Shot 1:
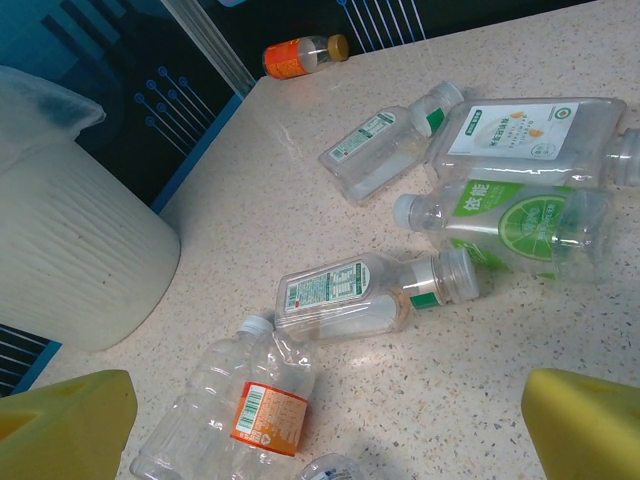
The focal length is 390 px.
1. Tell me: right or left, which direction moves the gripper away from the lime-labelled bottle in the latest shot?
Left
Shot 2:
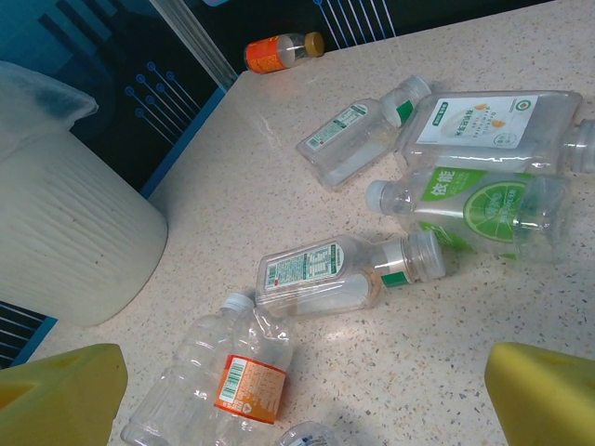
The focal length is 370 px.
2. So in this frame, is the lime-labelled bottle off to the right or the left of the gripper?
Right
